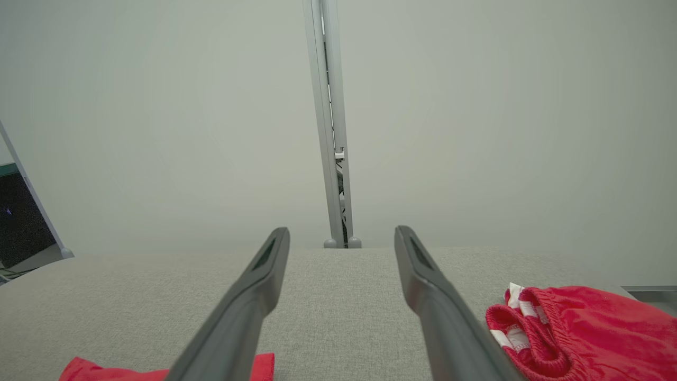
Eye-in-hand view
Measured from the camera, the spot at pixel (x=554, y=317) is 23.3 cm away.
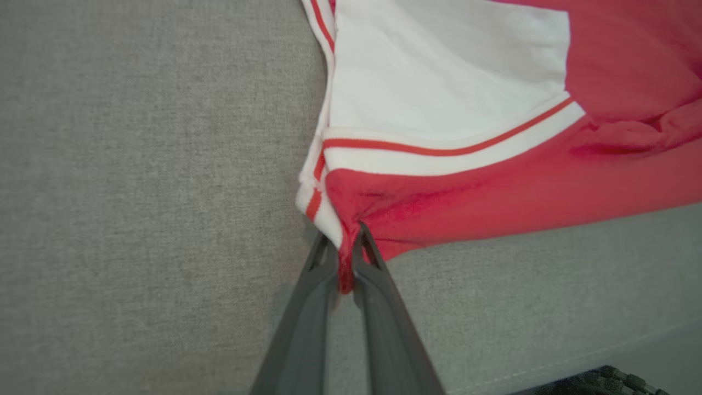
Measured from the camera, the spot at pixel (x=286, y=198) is 12.4 cm away.
